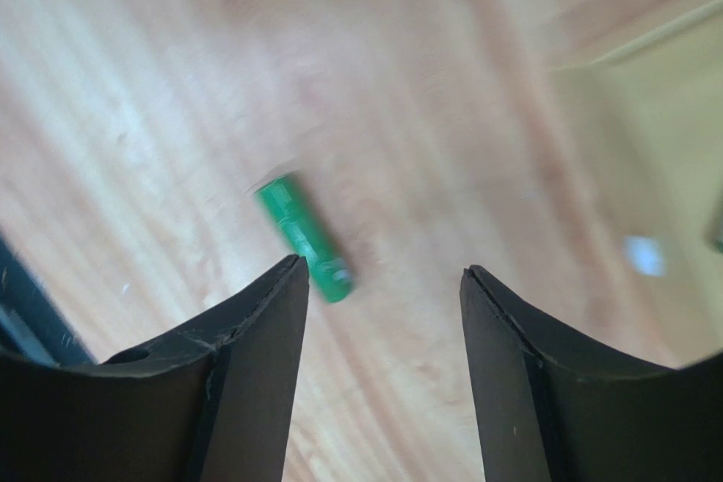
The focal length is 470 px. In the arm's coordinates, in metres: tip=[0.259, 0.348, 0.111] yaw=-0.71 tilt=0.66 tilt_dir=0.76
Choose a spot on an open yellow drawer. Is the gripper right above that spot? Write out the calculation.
Open yellow drawer: at (640, 119)
Spot straight below the gripper: (373, 207)
Gap right in the picture ≈ 0.137 m
Gap up in the picture ≈ 0.043 m
Picture right, in the arm's axes = (cos(yaw), sin(yaw)) = (cos(-0.71), sin(-0.71)) = (0.758, -0.652)
Picture up, in the arm's axes = (-sin(yaw), cos(yaw)) = (0.652, 0.758)
Move = gap right × picture right + gap up × picture up = 0.137 × (0.758, -0.652) + 0.043 × (0.652, 0.758) = (0.132, -0.057) m
Target = tip + move = (0.259, 0.348) + (0.132, -0.057) = (0.391, 0.291) m
Length of the move = √(0.132² + (-0.057)²) = 0.144 m
Lined up (within 0.02 m)? 0.144 ≥ 0.02, so no
